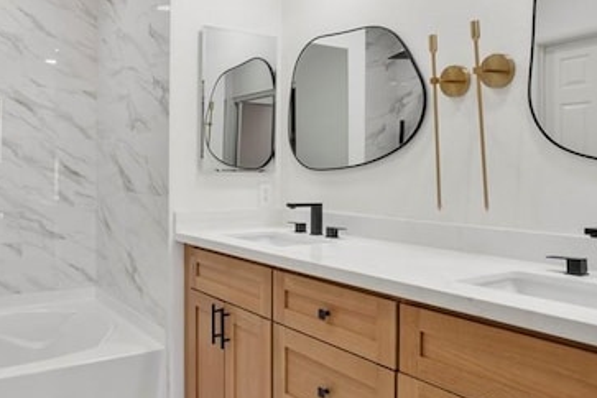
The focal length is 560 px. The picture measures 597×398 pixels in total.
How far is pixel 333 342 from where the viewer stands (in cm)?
170

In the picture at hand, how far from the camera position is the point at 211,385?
92.4 inches

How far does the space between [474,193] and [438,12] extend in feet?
2.24

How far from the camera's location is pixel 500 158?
6.36 feet

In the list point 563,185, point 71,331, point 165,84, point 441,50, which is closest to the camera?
point 563,185

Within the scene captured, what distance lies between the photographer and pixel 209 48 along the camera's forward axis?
2.58 metres

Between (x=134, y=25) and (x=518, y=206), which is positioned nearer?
(x=518, y=206)

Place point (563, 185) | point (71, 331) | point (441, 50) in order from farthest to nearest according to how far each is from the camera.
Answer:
point (71, 331), point (441, 50), point (563, 185)

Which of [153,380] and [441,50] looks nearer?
[441,50]

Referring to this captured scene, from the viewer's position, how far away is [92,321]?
3.10 m

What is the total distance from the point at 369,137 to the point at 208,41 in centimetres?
88

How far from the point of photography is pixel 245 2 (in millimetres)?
2724

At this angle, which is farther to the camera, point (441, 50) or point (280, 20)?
point (280, 20)

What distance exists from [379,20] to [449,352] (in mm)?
1482

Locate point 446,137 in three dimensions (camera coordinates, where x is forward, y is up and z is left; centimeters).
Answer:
(211, 23, -53)

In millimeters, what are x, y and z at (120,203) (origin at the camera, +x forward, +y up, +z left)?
(3058, -24, 1010)

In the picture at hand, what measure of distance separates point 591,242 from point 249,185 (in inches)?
60.7

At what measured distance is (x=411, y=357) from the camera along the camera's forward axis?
146cm

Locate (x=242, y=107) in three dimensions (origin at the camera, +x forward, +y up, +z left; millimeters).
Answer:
(2728, 453, 282)

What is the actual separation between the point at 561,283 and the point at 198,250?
4.60 feet

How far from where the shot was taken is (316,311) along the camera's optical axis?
1.76 metres

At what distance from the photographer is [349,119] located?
2511 mm

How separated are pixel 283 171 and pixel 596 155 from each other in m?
1.50
